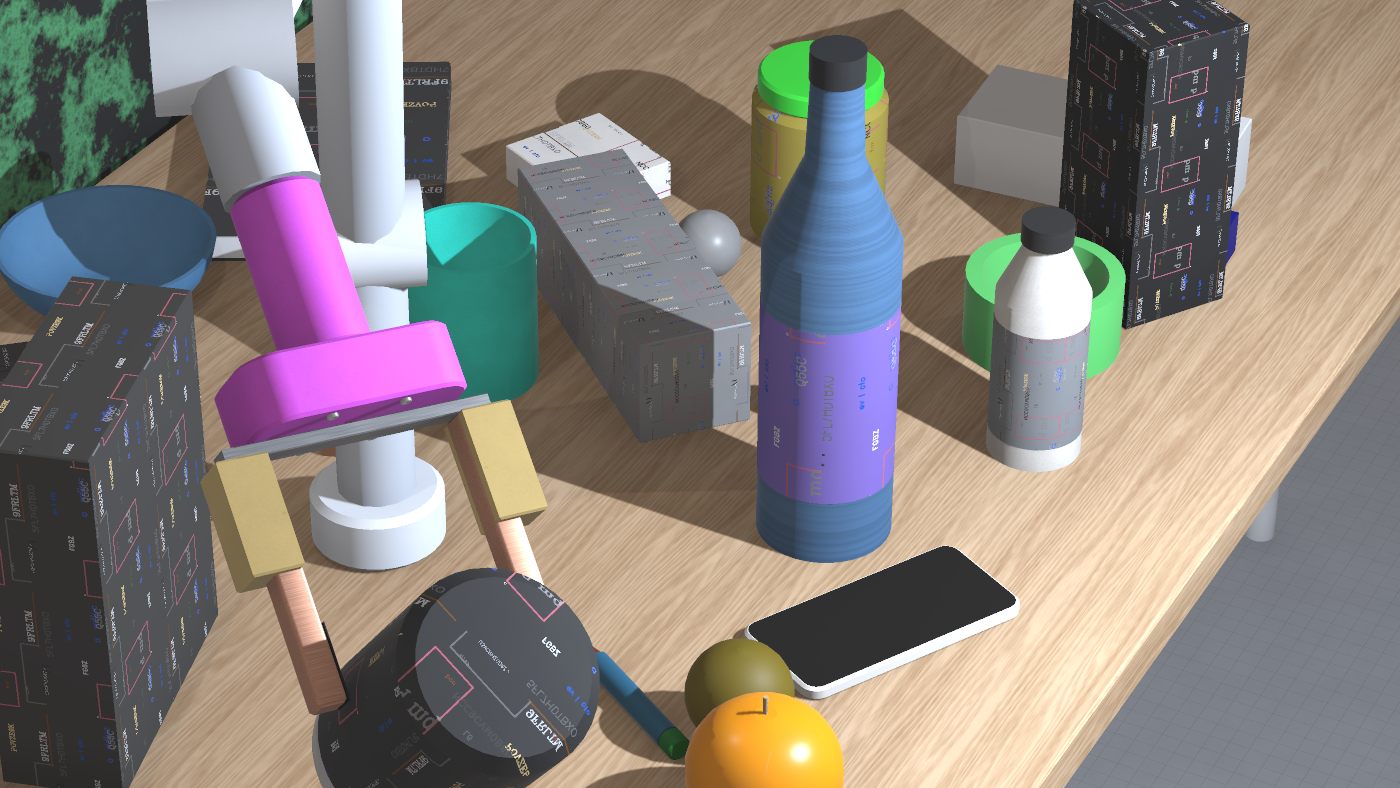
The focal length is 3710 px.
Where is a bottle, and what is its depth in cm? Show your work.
Pixel: (829, 333)
Edge pixels: (760, 297), (900, 300)
Size in pixels = √((900 − 760)² + (300 − 297)²) = 140 px
True size ≈ 7.5 cm
Depth = focal length × true size / size in pixels = 3710 × 7.5 / 140 = 198.8 cm
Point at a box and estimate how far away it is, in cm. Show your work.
Pixel: (1155, 144)
Edge pixels: (1062, 157), (1235, 169)
Size in pixels = √((1235 − 1062)² + (169 − 157)²) = 173 px
True size ≈ 10.5 cm
Depth = focal length × true size / size in pixels = 3710 × 10.5 / 173 = 225.2 cm
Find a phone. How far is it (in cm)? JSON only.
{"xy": [884, 620], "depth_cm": 199.2}
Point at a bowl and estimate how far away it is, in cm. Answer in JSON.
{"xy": [105, 241], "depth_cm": 229.7}
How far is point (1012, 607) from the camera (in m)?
2.003
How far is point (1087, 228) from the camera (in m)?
2.252
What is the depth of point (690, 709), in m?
1.896
